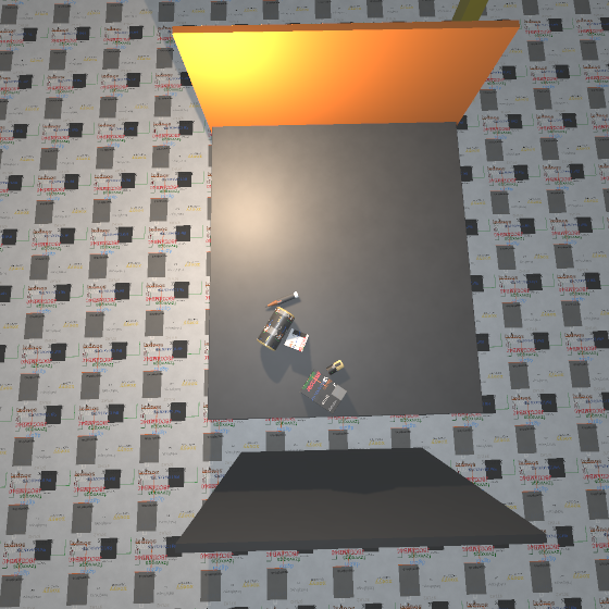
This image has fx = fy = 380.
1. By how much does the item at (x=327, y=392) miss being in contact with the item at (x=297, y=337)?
~0.063m
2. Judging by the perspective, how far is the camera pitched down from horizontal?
~81 deg
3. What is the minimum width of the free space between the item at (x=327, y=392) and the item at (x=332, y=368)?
~0.011m
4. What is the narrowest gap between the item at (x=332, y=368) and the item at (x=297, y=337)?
~0.087m
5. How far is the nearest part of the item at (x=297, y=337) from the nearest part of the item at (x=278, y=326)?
~0.010m
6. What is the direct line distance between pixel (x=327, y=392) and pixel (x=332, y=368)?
~0.075m
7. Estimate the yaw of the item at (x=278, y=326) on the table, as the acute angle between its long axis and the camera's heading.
~30 deg
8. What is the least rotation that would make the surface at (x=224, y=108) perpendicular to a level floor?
~0 deg
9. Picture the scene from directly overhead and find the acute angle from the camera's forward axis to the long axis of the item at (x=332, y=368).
~58 deg
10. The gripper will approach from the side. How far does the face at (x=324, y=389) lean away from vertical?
~90 deg
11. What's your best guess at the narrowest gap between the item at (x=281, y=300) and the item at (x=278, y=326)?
~0.015m
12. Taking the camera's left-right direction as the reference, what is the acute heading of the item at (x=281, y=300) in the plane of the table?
~22 deg
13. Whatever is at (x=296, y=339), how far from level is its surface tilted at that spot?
~41 deg
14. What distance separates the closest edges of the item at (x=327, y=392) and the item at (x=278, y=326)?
~0.128m
